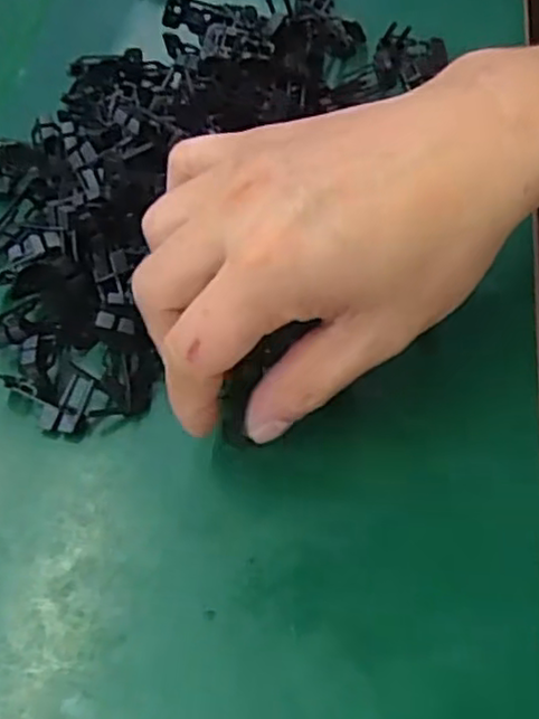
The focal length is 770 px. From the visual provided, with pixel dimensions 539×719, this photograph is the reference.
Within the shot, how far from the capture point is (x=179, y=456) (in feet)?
1.064

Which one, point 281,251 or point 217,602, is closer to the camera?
point 281,251

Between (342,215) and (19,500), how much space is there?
0.177 m

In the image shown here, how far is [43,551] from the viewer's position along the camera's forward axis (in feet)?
1.006

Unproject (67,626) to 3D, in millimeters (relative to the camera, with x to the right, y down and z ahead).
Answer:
(-74, 98, 293)

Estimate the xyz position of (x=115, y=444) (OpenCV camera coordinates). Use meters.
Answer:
(-0.065, 0.035, 0.329)

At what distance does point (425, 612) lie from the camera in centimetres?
29.4

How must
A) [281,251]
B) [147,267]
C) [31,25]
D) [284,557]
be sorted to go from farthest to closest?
[31,25], [284,557], [147,267], [281,251]

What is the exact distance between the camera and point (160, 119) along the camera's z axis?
0.378 meters

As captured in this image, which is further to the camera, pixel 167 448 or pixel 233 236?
pixel 167 448

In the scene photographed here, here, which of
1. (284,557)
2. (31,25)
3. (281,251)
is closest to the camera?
(281,251)

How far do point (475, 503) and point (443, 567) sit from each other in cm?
2.9

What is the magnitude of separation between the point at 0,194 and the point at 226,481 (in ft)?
0.621

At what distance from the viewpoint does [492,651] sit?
28.7 cm

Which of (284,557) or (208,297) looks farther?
(284,557)

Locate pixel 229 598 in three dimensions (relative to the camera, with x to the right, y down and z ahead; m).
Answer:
(-0.015, 0.089, 0.299)

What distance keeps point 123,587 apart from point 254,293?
13.0cm

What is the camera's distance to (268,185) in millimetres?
253

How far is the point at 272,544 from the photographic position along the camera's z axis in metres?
0.308

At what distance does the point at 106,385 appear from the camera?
12.92 inches

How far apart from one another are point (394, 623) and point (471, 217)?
0.150 metres

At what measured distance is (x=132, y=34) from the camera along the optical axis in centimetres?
45.4

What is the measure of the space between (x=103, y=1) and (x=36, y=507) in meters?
0.328
